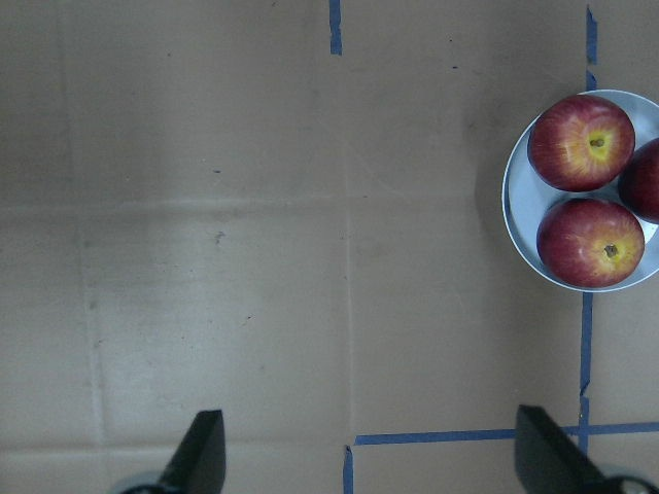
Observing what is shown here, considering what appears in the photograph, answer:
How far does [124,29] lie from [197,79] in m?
0.08

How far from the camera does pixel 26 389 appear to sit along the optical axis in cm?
45.4

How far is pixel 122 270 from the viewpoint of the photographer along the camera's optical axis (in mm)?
444

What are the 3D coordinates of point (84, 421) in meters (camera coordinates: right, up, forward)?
(-0.236, -0.166, 0.458)

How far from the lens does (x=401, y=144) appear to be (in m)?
0.43

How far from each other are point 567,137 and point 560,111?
22mm

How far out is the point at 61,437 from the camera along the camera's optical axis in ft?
1.50

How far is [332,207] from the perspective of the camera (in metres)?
0.44

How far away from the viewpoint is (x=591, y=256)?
0.38 meters

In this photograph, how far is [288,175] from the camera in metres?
0.44

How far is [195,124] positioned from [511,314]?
34.2cm

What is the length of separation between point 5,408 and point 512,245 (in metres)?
0.51

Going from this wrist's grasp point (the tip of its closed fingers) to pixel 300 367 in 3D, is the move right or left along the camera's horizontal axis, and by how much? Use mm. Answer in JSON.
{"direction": "left", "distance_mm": 41}

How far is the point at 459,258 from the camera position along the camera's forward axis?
447mm

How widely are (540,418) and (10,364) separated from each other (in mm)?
486

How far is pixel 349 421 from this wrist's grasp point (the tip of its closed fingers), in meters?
0.32

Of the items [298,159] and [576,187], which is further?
[298,159]

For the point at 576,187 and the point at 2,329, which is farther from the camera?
the point at 2,329

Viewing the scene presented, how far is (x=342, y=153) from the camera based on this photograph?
1.429 ft

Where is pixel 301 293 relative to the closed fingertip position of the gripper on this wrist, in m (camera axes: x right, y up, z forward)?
(-0.040, 0.015, 0.288)

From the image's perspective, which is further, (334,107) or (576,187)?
(334,107)

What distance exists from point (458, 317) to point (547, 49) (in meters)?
0.26

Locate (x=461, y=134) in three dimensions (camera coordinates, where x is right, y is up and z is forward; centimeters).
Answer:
(11.9, 10.4, 43.5)

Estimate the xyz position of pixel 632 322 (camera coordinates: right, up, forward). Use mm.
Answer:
(288, -71, 455)

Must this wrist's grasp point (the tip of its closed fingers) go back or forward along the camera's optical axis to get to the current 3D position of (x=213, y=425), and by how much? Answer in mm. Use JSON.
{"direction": "back", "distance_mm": 25}
